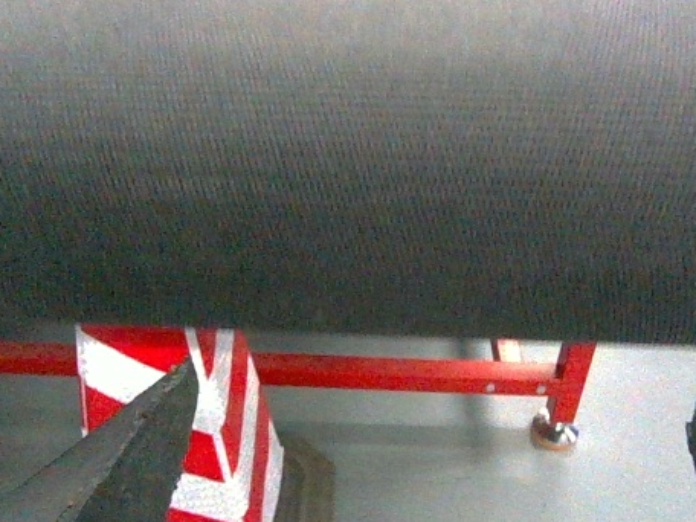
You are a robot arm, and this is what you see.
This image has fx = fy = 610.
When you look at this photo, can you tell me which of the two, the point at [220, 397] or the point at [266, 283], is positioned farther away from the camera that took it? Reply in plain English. That's the point at [220, 397].
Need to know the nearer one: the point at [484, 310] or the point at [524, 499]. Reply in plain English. The point at [484, 310] is the nearer one.
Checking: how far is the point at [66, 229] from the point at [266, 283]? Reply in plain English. Approximately 4.9 cm.
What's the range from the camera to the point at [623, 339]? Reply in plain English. It's 15.8 cm away.
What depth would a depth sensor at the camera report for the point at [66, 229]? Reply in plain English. It's 14.7 cm away.
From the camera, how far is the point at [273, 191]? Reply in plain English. The depth is 14.3 cm.
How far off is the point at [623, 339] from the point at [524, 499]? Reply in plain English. approx 86.7 cm
